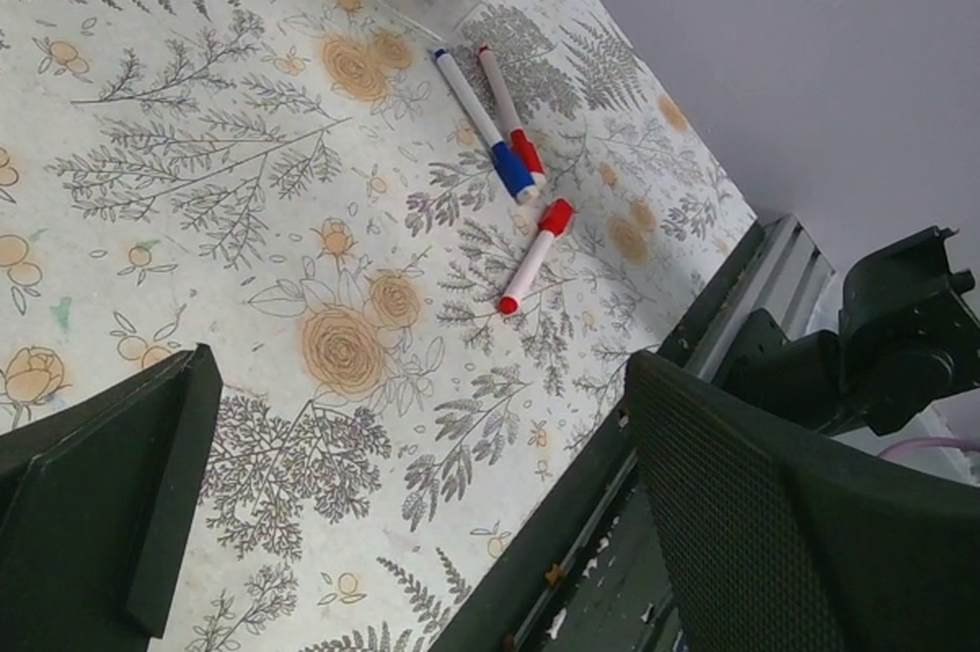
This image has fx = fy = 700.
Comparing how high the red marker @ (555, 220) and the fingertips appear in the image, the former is higher.
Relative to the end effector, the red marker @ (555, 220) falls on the right.
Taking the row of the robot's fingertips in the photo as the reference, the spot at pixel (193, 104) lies above it.
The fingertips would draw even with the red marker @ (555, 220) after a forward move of 21.0 centimeters.
